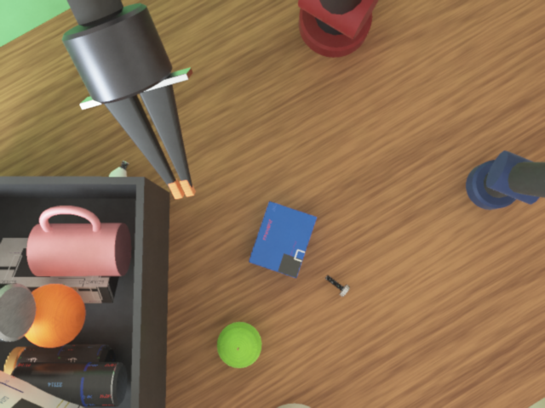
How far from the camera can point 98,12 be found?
0.458 meters

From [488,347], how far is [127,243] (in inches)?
21.17

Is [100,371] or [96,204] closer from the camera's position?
[100,371]

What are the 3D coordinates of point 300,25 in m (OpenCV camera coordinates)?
(0.041, -0.268, 0.829)

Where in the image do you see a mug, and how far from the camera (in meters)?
[78,246], 0.694 meters

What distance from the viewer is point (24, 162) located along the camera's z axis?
833 mm

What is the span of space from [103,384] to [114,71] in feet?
1.296

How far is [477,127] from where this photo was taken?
0.841 m

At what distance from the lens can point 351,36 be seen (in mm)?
758

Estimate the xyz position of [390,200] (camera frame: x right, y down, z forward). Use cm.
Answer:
(17.6, -0.6, 83.1)

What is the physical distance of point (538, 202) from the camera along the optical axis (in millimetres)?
831

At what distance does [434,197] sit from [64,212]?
0.521m

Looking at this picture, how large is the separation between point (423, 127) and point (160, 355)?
509 mm

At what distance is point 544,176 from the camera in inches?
23.72

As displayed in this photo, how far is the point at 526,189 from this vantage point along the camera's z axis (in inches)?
25.94

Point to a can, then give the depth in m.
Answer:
(77, 381), 0.672 m

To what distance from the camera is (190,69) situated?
19.63 inches

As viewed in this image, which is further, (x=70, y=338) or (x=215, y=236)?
(x=215, y=236)

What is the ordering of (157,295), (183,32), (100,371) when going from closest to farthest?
(100,371) → (157,295) → (183,32)
